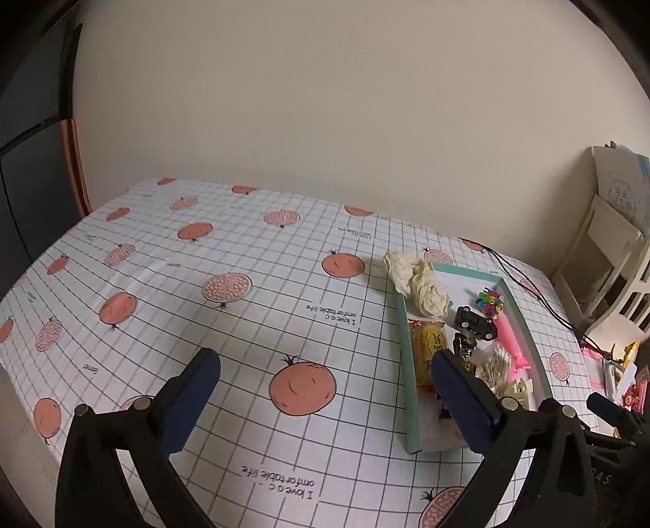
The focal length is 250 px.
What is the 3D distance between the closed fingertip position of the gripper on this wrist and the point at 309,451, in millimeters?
144

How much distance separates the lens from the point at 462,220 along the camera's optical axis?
1.788 ft

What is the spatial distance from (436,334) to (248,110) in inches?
25.87

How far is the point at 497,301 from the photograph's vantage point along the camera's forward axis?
0.329 meters

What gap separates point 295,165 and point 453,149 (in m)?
0.386

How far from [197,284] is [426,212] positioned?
523mm

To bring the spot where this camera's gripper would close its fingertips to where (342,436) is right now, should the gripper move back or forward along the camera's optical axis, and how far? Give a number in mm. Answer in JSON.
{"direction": "forward", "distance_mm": 80}

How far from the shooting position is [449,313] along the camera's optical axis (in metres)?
0.345

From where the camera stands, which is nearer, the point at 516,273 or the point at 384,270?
the point at 384,270

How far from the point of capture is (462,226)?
55.4 cm

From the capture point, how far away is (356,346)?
0.963 feet

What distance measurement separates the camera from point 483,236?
55.1 cm

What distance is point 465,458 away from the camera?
7.37 inches

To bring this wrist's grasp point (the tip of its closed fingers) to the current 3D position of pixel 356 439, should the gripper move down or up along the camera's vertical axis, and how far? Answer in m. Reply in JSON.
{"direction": "down", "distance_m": 0.123}

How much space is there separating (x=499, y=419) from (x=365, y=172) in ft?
1.894

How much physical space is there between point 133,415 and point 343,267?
1.200 ft

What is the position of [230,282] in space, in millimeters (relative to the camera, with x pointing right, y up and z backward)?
(-137, -4, -347)

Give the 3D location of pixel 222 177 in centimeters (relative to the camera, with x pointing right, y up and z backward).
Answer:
(-29.3, 29.6, -64.0)

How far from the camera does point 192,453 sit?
0.171 metres

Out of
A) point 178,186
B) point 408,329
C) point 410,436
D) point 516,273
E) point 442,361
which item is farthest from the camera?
point 178,186

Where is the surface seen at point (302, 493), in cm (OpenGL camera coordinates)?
(-1.9, -19.1, -16.2)

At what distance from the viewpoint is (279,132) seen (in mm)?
541

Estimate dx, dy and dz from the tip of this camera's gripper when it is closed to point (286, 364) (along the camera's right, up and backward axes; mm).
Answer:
(-41, -59, -134)

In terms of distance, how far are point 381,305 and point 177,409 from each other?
313 mm

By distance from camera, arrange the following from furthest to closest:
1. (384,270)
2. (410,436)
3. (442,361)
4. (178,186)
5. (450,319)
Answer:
(178,186) → (384,270) → (450,319) → (410,436) → (442,361)

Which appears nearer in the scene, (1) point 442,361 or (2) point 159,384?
(1) point 442,361

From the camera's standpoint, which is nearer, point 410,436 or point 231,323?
point 410,436
